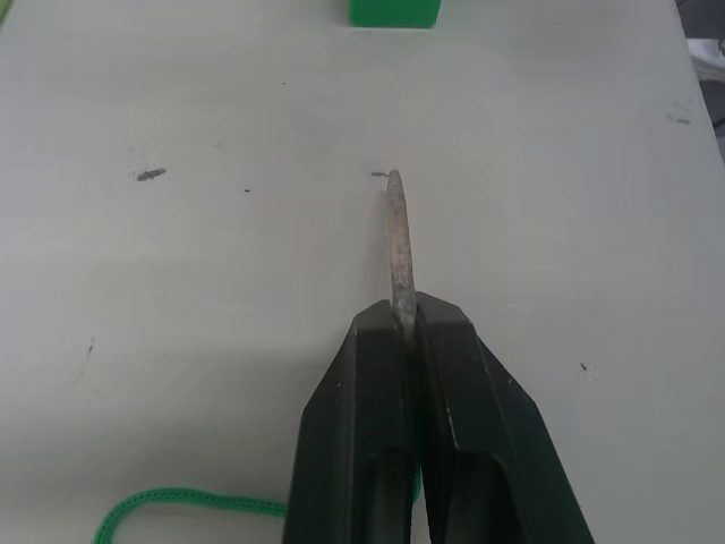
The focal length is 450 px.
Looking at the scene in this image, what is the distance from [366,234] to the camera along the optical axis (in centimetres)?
10.6

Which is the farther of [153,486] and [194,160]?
[194,160]

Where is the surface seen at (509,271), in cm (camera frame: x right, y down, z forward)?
(3.5, 0.0, 10.5)

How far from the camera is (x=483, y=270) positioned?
105mm

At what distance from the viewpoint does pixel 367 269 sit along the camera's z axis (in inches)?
4.05

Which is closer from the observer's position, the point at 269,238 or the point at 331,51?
the point at 269,238

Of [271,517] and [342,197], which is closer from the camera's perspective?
[271,517]

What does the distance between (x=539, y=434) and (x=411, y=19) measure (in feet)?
0.404

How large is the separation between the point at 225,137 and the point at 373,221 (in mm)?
45

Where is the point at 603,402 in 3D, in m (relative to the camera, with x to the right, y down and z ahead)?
(0.053, 0.029, 0.096)

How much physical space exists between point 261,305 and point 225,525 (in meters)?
0.044

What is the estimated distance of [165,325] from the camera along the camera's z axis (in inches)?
3.88

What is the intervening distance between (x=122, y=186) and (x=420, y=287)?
0.079 meters

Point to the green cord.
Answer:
[171, 495]

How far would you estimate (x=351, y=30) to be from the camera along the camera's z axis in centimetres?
13.4

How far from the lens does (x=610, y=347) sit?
101mm

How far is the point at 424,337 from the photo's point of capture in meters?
0.078

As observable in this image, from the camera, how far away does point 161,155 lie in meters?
0.114
